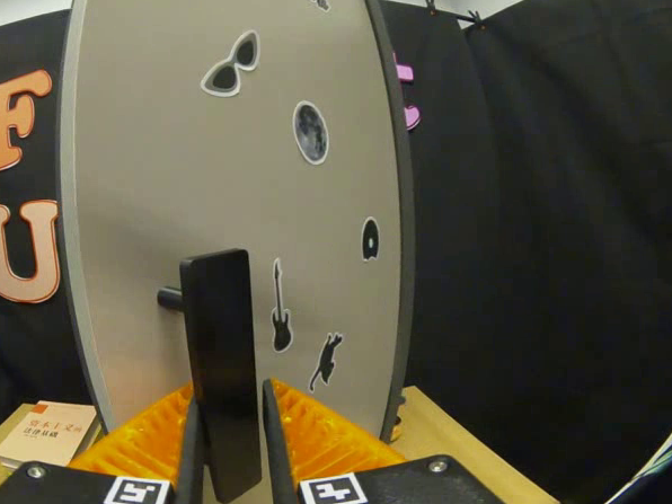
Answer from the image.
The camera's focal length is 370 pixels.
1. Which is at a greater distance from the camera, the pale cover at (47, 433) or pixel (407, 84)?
pixel (407, 84)
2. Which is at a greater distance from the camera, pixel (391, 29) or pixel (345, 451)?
pixel (391, 29)
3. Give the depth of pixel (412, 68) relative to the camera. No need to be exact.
~942 millimeters
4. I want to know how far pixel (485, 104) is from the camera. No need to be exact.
~999 millimeters
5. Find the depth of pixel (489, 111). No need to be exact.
~1007 millimeters
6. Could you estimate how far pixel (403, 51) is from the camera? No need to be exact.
~929 millimeters
